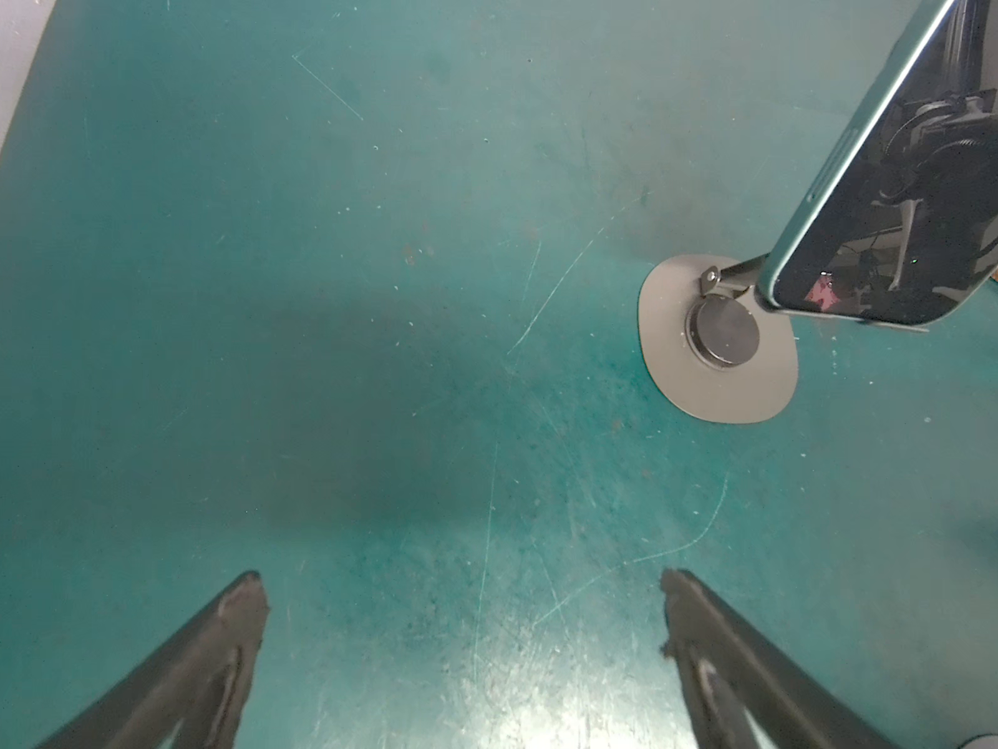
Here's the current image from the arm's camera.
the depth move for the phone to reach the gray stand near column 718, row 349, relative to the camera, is farther
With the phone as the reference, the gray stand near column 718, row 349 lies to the left in the picture.
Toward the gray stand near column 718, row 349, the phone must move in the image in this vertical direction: down.
